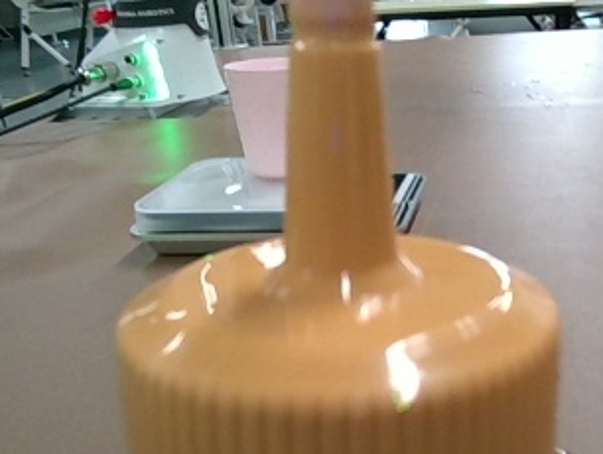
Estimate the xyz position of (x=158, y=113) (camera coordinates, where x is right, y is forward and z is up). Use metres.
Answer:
(-0.192, 1.110, 0.155)

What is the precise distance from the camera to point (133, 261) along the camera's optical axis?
0.574 meters

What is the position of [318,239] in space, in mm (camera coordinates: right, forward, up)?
(2, 92, -2)

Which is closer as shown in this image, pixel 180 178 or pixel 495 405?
pixel 495 405

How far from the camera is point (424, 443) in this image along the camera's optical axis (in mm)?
80

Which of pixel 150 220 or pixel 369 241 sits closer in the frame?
pixel 369 241

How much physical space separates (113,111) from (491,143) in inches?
22.32

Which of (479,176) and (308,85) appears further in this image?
(479,176)

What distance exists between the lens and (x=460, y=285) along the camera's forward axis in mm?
96

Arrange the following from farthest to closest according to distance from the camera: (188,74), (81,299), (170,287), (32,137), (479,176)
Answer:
(188,74) → (32,137) → (479,176) → (81,299) → (170,287)

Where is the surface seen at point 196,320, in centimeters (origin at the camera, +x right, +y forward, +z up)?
(-1.2, 9.0, -1.1)

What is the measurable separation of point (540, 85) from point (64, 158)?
25.04 inches

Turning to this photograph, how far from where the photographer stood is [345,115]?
0.292ft

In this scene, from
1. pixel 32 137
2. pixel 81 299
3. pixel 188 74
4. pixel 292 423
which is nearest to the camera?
pixel 292 423

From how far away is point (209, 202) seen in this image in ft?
1.861

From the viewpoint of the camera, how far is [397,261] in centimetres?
9.6

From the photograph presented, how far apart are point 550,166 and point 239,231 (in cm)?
31.2

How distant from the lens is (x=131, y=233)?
57.6 centimetres

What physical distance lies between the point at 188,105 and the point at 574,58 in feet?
2.124

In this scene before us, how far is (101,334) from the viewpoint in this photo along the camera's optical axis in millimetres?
466

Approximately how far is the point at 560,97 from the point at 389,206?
0.962 metres

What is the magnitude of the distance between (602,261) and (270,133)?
25.7cm

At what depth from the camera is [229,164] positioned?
0.649m
